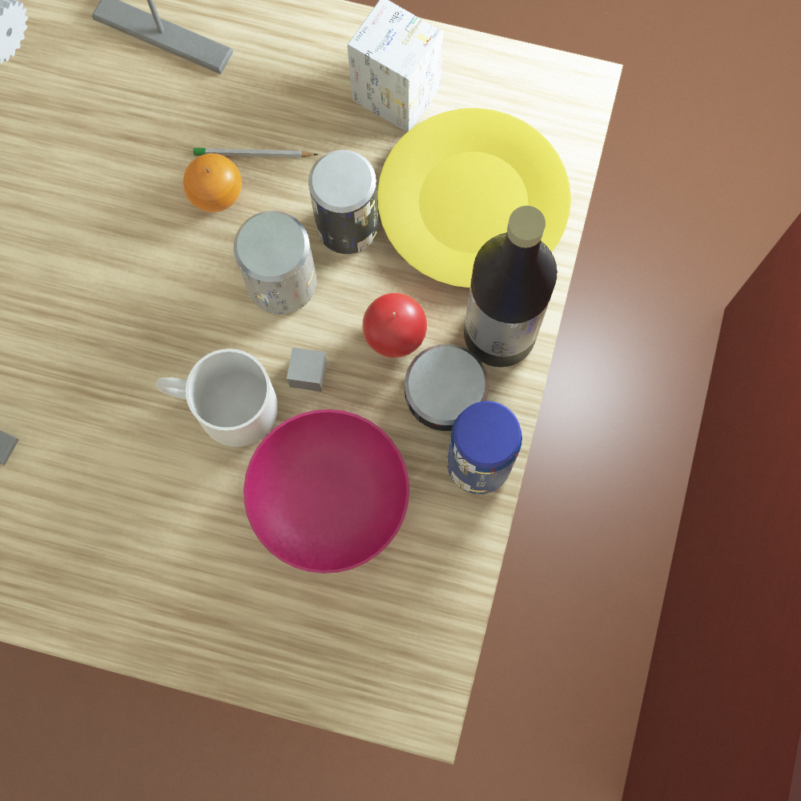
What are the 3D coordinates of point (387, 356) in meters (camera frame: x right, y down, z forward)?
(-0.014, -0.045, 1.277)

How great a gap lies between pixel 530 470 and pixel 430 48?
858 mm

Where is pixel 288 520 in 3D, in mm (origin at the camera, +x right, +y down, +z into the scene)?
(-112, 120, 1251)

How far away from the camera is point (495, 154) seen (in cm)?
134.7

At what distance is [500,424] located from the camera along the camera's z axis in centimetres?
113.2

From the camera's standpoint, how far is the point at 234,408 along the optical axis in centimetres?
128.1

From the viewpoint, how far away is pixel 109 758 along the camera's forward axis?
185.2 centimetres

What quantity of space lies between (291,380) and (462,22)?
1106mm

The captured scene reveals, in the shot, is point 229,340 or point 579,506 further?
point 579,506

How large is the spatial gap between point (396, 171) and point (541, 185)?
0.16m

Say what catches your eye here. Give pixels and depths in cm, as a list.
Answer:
- box [395,64]: 124.8 cm

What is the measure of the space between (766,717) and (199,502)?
23.44 inches

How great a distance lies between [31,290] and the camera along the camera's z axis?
1.32m

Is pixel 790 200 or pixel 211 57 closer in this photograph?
pixel 211 57

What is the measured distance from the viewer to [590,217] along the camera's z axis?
2.06 m

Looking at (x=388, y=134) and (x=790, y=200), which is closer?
(x=388, y=134)

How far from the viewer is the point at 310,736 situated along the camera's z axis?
6.097 feet

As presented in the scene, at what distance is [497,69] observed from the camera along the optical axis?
1376 millimetres
